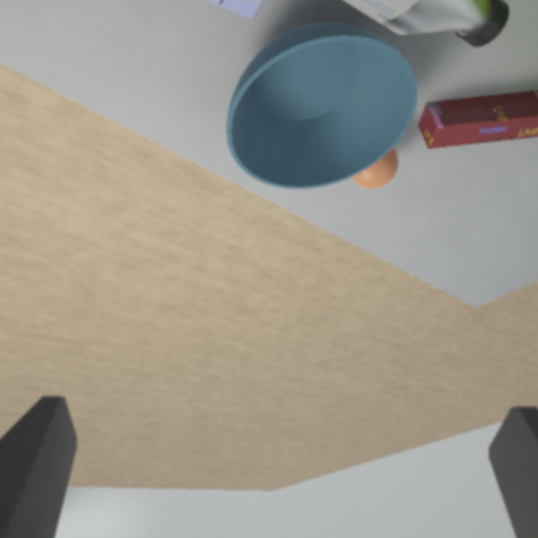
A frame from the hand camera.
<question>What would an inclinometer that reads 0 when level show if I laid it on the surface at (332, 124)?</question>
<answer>Roughly 55 degrees</answer>
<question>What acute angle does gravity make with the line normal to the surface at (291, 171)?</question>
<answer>Roughly 72 degrees</answer>
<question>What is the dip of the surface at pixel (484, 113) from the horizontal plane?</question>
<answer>Roughly 88 degrees</answer>
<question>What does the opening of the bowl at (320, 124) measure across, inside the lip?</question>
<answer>Roughly 5.1 inches</answer>
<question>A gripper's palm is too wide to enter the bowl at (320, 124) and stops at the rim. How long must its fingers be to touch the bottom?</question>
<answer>Roughly 2.0 inches</answer>
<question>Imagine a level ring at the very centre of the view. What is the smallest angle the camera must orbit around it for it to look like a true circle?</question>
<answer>Roughly 58 degrees</answer>
